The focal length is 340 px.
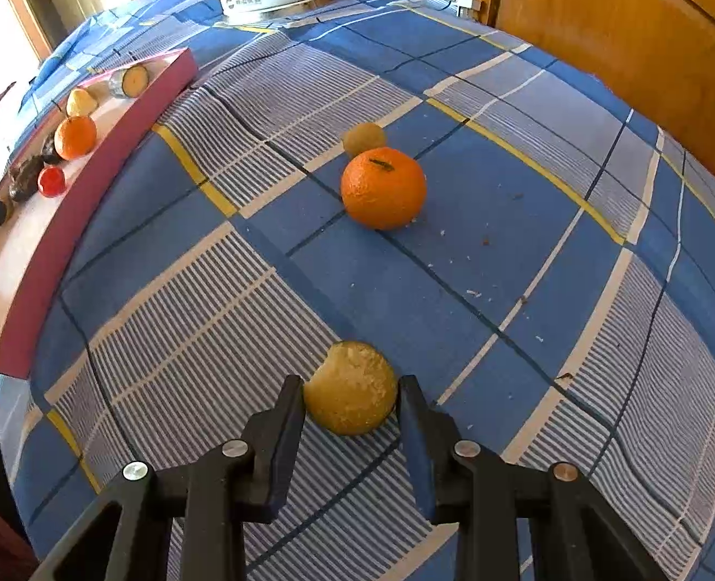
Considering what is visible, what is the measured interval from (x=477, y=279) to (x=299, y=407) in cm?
10.1

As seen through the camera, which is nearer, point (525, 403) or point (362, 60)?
point (525, 403)

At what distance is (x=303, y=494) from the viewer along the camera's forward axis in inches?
4.50

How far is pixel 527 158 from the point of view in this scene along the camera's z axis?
187 millimetres

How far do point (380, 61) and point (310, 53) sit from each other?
0.062m

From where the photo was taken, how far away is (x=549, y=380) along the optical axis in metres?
0.132

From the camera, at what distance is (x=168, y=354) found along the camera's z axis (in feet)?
0.449

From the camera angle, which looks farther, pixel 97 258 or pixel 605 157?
pixel 605 157

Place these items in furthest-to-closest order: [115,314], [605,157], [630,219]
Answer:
[605,157] > [630,219] > [115,314]

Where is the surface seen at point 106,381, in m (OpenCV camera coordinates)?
(-0.124, 0.045, 0.128)

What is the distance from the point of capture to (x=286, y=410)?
9.8cm

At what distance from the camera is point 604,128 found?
206mm

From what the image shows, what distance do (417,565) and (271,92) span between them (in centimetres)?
29.8

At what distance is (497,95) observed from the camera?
8.50 inches

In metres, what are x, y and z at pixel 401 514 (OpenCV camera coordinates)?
(0.018, 0.088, 0.110)

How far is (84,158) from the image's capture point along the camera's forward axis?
0.670 feet

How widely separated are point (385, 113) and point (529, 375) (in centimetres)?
18.2

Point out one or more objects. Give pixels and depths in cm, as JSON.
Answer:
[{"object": "yellowish fruit", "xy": [351, 387], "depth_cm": 11.0}]
